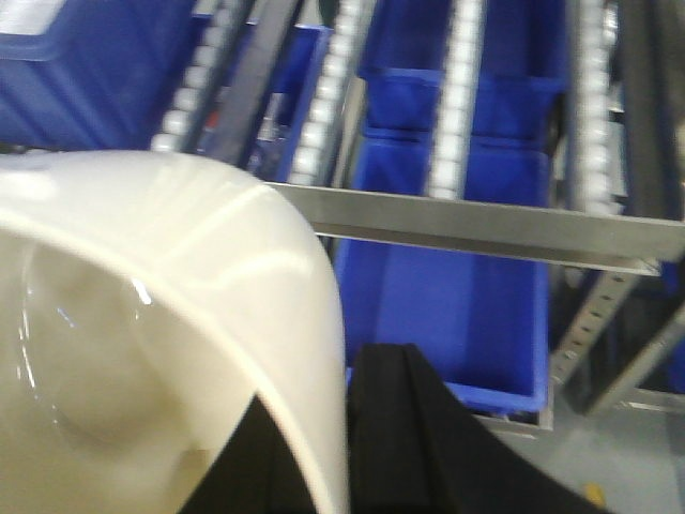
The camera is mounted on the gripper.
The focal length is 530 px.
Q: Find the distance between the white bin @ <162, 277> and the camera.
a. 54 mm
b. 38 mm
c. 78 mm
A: c. 78 mm
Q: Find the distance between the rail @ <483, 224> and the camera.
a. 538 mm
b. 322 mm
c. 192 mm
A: a. 538 mm
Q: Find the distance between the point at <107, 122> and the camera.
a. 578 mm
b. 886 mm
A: a. 578 mm
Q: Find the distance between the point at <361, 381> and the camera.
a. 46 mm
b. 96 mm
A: b. 96 mm
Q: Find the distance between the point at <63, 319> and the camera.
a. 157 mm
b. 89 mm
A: a. 157 mm
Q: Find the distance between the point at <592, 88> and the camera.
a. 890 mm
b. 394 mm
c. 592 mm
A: c. 592 mm
